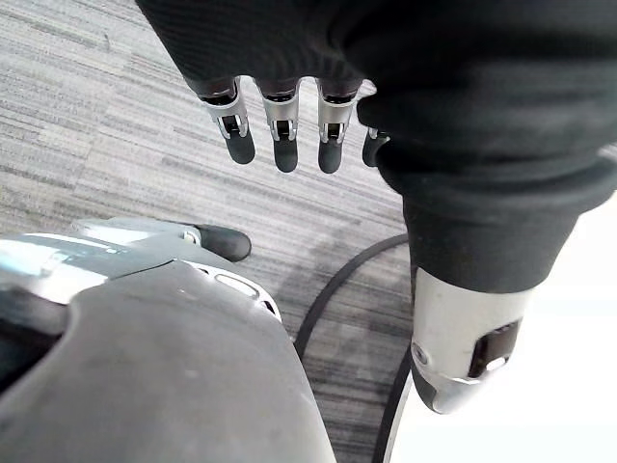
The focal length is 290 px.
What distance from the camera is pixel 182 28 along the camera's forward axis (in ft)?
0.254

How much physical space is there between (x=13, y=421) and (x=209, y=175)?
52.6cm

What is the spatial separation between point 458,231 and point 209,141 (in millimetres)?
580

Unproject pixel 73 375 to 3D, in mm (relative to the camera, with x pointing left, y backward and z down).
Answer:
(73, -87, 40)

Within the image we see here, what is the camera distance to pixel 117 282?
14.8 centimetres

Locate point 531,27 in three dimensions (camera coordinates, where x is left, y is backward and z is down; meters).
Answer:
(-0.029, -0.040, -0.029)

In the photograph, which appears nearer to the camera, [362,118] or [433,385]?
[362,118]

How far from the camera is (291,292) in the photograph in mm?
565

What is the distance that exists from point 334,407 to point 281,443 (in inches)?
20.54

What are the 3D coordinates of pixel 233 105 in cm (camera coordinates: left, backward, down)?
(4.0, -14.0, -6.5)

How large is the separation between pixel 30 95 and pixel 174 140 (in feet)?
0.800

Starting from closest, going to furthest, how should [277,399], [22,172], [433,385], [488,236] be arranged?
[488,236]
[433,385]
[277,399]
[22,172]

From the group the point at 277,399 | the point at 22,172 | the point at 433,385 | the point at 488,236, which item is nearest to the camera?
the point at 488,236

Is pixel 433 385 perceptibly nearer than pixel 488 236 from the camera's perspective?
No

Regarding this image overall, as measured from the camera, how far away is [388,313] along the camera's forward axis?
0.603 metres

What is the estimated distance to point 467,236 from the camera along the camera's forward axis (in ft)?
0.203

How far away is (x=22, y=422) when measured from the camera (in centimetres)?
6.9

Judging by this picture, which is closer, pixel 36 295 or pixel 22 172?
pixel 36 295

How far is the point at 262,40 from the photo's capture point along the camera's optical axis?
0.077m

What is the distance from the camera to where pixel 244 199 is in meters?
0.562

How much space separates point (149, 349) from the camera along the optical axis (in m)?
0.108

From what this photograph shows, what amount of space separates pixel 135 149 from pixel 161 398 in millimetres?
559

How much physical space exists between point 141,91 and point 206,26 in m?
0.594
